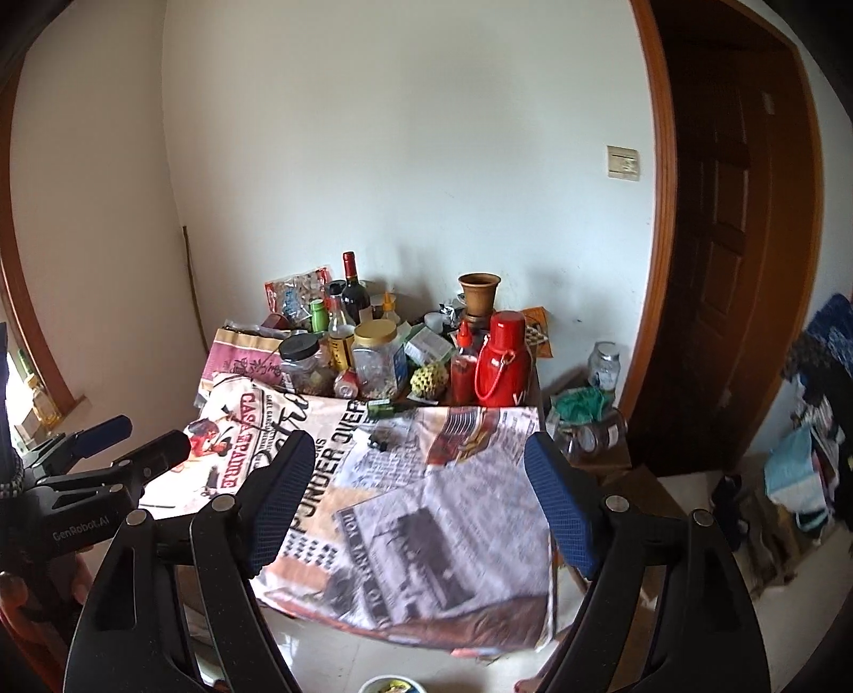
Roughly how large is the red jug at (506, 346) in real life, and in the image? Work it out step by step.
True size ≈ 17.7 cm
Edges: (496, 406), (512, 311)
Size in pixels = √((512 − 496)² + (406 − 311)²) = 96 px
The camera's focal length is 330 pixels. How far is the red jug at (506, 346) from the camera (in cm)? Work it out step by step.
Depth = focal length × true size ÷ size in pixels = 330 × 17.7 ÷ 96 = 60.8 cm
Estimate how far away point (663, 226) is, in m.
0.63
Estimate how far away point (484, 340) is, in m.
0.63
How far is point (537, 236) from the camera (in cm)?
76.3
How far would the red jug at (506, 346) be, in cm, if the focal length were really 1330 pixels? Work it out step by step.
Depth = focal length × true size ÷ size in pixels = 1330 × 17.7 ÷ 96 = 245.2 cm
